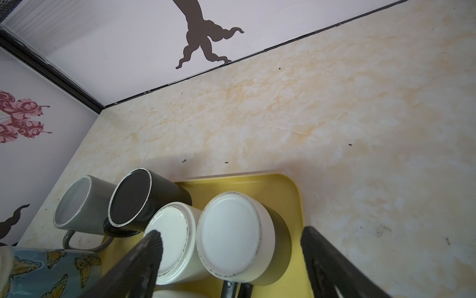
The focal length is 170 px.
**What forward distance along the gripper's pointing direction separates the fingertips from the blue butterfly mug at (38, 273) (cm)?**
6.5 cm in the pointing direction.

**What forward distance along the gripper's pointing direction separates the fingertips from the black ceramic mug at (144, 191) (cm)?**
11.7 cm in the pointing direction.

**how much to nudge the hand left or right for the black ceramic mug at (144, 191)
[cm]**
About 11.8 cm to the left.

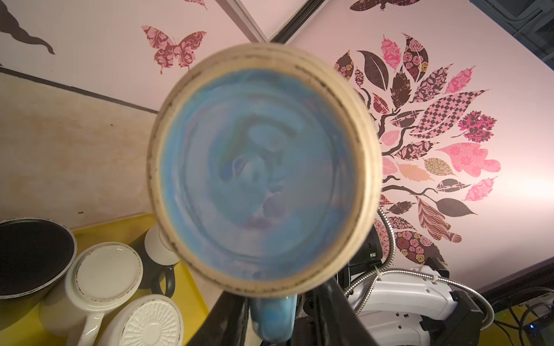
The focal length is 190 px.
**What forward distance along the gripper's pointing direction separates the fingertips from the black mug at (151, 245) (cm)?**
16.4 cm in the pointing direction.

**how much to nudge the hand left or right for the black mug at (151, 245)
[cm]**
About 20.6 cm to the left.

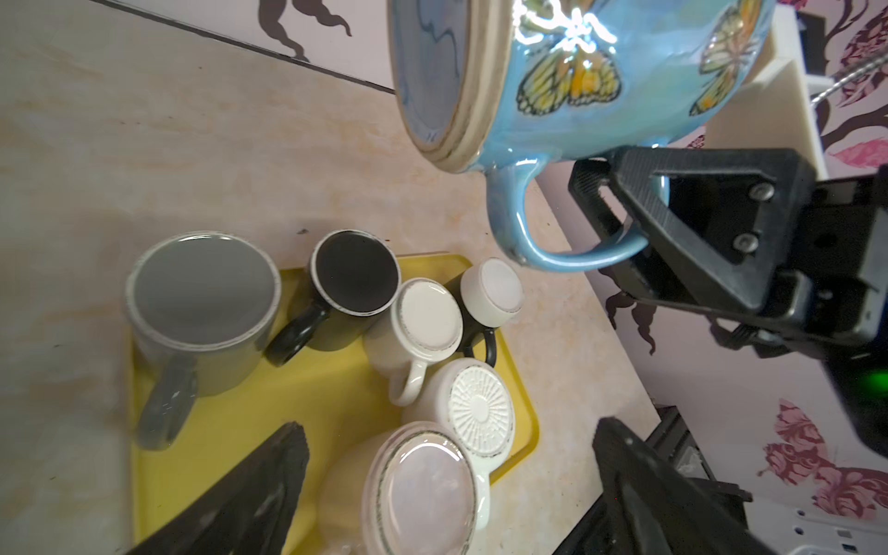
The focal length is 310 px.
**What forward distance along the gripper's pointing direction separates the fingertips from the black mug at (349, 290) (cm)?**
16.0 cm in the pointing direction.

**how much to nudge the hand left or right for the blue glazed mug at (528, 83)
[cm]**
About 2.2 cm to the right.

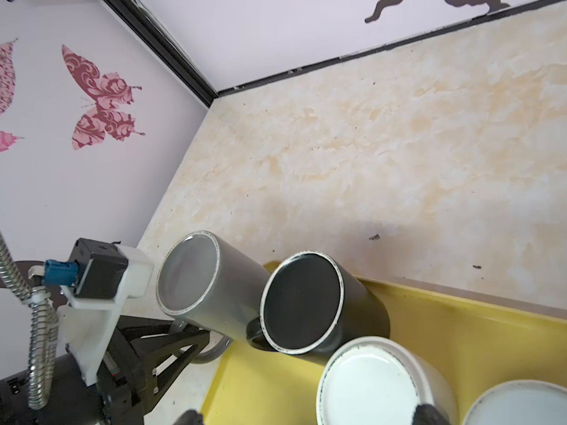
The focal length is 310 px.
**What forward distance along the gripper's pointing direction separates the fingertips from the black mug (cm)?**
12.9 cm in the pointing direction.

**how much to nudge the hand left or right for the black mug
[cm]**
About 1.3 cm to the right.

